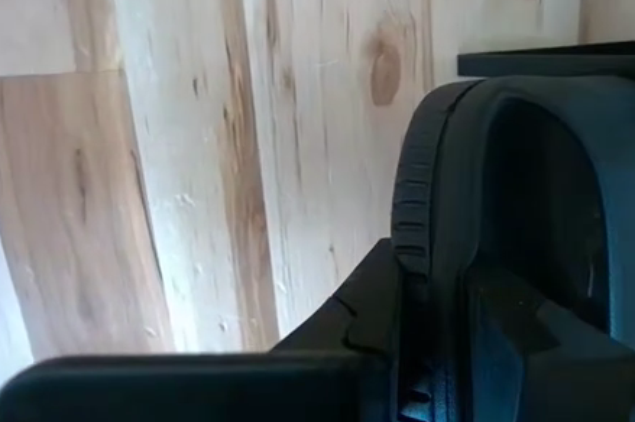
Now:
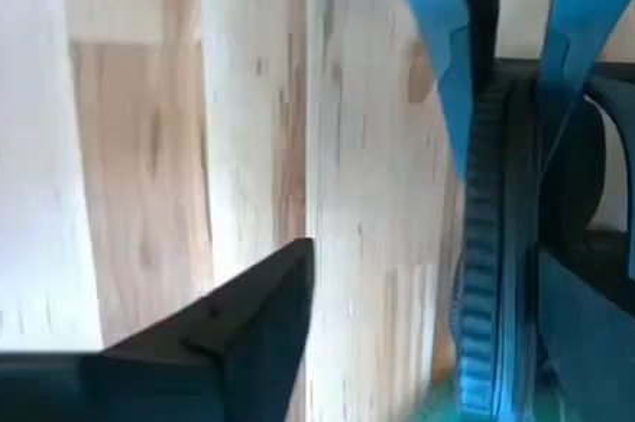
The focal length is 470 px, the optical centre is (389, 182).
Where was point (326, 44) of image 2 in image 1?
[272, 51]
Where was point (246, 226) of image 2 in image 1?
[201, 261]
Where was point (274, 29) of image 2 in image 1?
[208, 41]
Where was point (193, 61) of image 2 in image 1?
[115, 87]
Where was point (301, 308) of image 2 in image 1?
on the gripper
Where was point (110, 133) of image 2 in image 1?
[25, 179]
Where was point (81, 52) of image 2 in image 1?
out of view
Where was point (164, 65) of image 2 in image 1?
[80, 96]
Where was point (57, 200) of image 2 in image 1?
out of view
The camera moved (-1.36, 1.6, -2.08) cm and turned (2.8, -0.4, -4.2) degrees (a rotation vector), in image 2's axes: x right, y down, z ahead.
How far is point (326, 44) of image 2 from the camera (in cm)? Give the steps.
Same point in image 1: (272, 51)
Lens distortion: small
With the camera's turn undone = (272, 51) rotated by (-2.8, 0.4, 4.2) degrees = (286, 68)
Parallax in x = 286 - 326 = -40 px
Pixels from centre = 286 - 389 = -103 px
Depth = (focal length · move right - pixels from centre · move ahead) / parallax = (470 · (-1.36) - (-103) · (-2.08)) / (-40) = (-639.2 - 214.24) / (-40) = -853.44 / (-40) = 21.3 cm
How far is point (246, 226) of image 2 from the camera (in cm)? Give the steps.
Same point in image 1: (201, 261)
Lens distortion: small
With the camera's turn undone = (201, 261) rotated by (-2.8, 0.4, 4.2) degrees = (197, 271)
Parallax in x = 197 - 246 = -49 px
Pixels from centre = 197 - 389 = -192 px
Depth = (focal length · move right - pixels from centre · move ahead) / parallax = (470 · (-1.36) - (-192) · (-2.08)) / (-49) = (-639.2 - 399.36) / (-49) = -1038.56 / (-49) = 21.2 cm
